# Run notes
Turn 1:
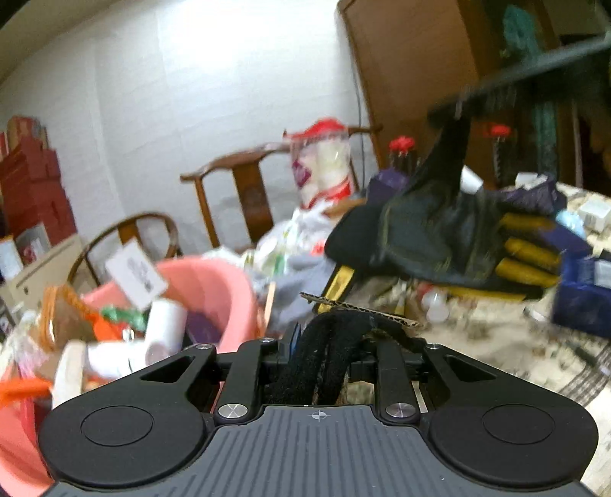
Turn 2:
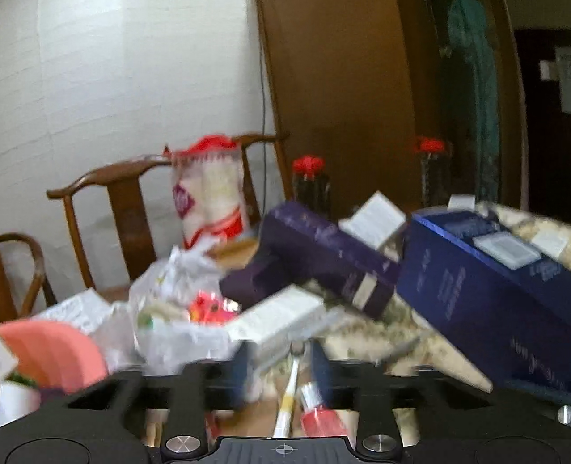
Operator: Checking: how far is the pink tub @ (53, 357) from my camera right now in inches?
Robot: 9.6in
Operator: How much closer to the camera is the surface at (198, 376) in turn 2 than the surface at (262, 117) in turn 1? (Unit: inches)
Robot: 46.6in
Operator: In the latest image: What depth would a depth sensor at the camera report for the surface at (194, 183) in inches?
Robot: 21.3in
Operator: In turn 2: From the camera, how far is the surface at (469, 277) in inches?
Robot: 6.0in
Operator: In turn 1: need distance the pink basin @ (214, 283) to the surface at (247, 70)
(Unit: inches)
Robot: 51.1in
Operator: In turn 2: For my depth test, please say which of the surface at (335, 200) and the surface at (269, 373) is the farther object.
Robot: the surface at (335, 200)
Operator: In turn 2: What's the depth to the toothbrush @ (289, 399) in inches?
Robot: 10.4in
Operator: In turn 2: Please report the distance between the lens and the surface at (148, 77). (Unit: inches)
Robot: 47.1in
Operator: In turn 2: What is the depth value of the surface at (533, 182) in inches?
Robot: 92.9in
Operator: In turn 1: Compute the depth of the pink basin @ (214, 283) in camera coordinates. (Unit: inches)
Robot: 11.8in
